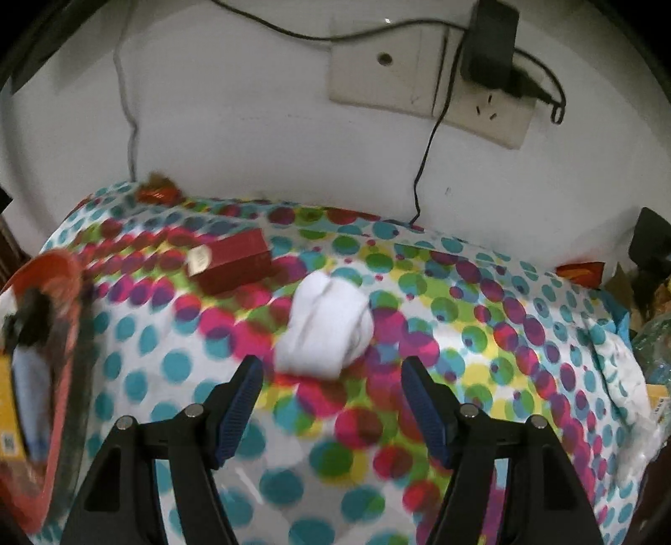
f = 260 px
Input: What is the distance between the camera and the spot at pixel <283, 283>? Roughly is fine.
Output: 8 in
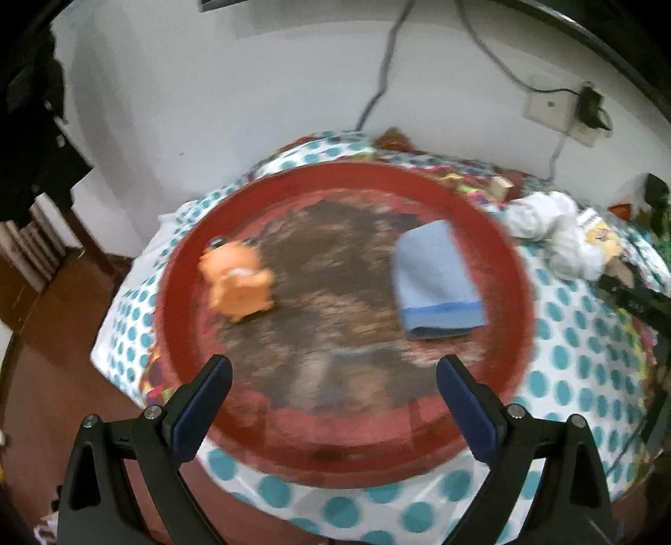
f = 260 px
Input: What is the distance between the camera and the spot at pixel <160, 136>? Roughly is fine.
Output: 19 in
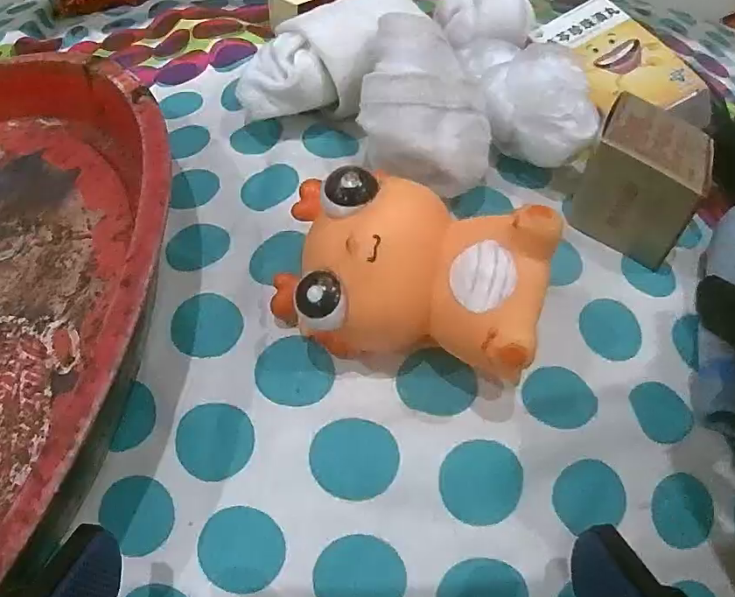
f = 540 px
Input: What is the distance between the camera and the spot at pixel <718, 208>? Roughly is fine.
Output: 9 in
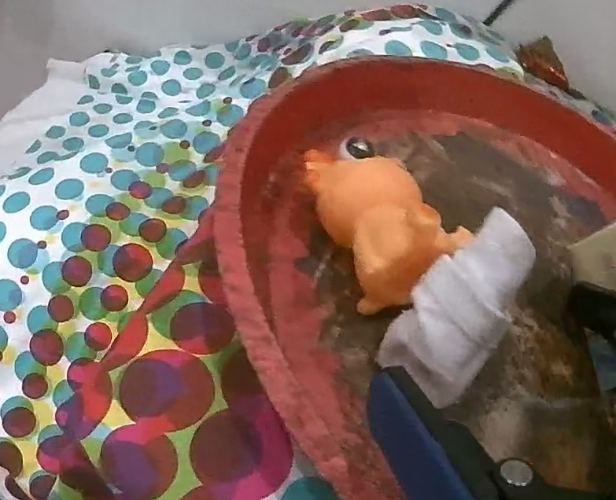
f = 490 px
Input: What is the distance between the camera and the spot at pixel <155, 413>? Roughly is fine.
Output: 6 in
